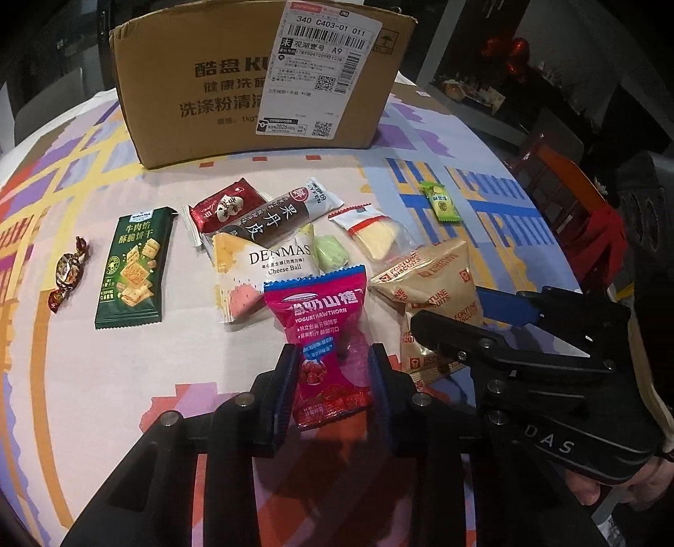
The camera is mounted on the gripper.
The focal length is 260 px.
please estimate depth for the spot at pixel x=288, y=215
16.6 cm
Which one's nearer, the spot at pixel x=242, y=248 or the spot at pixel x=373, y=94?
The spot at pixel x=242, y=248
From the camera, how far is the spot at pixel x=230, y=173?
19.5 cm
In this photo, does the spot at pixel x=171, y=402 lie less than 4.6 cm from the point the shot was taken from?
No
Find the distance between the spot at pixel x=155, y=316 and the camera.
12.6 cm
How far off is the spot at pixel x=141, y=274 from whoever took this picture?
12.8 cm
